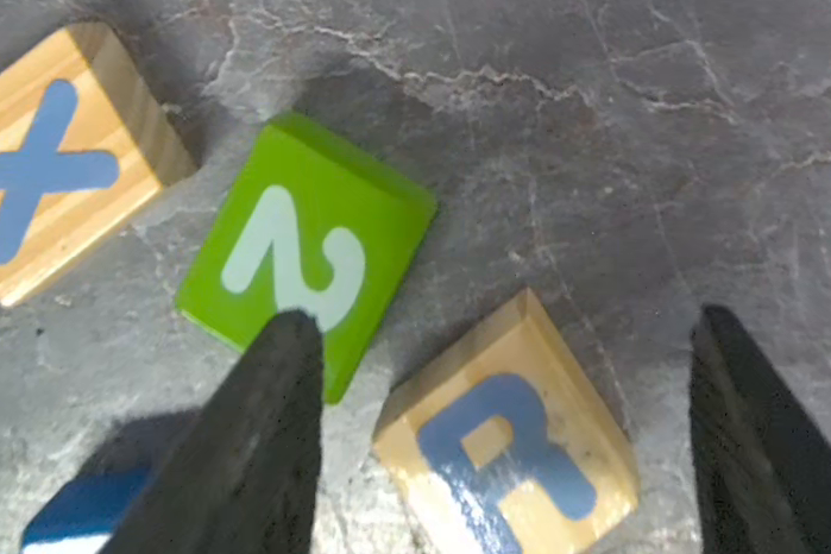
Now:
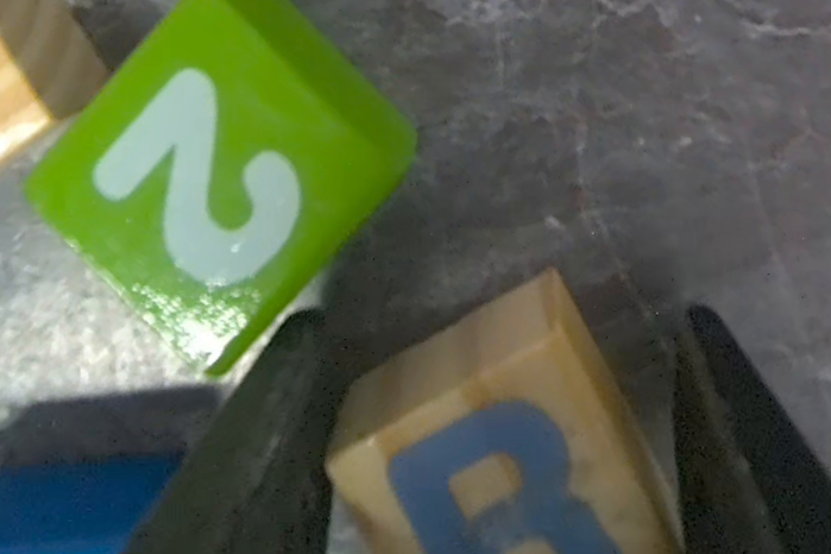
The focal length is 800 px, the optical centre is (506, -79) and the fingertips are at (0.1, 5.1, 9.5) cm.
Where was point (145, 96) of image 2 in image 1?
[246, 212]
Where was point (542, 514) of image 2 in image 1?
[530, 459]
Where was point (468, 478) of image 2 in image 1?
[475, 438]
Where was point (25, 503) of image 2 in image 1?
[127, 493]
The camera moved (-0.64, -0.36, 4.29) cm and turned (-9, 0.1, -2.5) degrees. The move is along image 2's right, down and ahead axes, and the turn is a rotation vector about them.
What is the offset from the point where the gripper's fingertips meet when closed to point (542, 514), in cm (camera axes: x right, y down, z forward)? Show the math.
In image 1: (530, 459)
Lens distortion: small
Corrected for the turn = (530, 459) rotated by (9, -0.1, 2.5) degrees = (508, 293)
Disparity in y = 293 - 514 = -221 px
Pixels from centre = 293 - (-79) = 372 px
Depth = (focal length * move down - pixels from centre * move ahead) / disparity = (800 * (-0.36) - 372 * 4.29) / (-221) = (-288 - 1595.88) / (-221) = -1883.88 / (-221) = 8.5 cm
Right of the camera ~ 0.4 cm
Down from the camera ~ 5.9 cm
From the fingertips = (right, down, depth) - fingertips = (0.4, 5.9, 8.5) - (0.1, 5.1, 9.5) = (0.3, 0.8, -1.0) cm
If I closed now, would that point be between the fingertips? yes
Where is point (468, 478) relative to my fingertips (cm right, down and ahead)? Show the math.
In image 1: (475, 438)
Lens distortion: small
Corrected for the turn = (475, 438) rotated by (9, -0.1, 2.5) degrees = (458, 273)
Disparity in y = 273 - 478 = -205 px
Pixels from centre = 273 - (-79) = 352 px
Depth = (focal length * move down - pixels from centre * move ahead) / disparity = (800 * (-0.36) - 352 * 4.29) / (-205) = (-288 - 1510.08) / (-205) = -1798.08 / (-205) = 8.8 cm
Right of the camera ~ -0.4 cm
Down from the camera ~ 5.7 cm
From the fingertips = (right, down, depth) - fingertips = (-0.4, 5.7, 8.8) - (0.1, 5.1, 9.5) = (-0.5, 0.6, -0.7) cm
If I closed now, would that point be between the fingertips? yes
